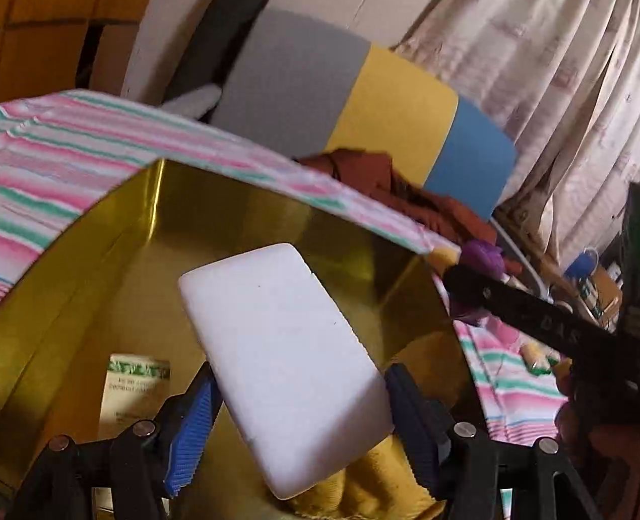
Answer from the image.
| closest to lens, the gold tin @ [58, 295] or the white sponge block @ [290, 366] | white sponge block |
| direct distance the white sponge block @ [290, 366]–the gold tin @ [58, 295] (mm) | 149 |
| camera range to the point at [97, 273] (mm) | 176 |
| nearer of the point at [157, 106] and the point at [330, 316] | point at [330, 316] |
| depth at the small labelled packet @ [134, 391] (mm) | 103 |
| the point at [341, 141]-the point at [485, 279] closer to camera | point at [485, 279] |
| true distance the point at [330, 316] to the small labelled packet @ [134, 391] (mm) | 88 |
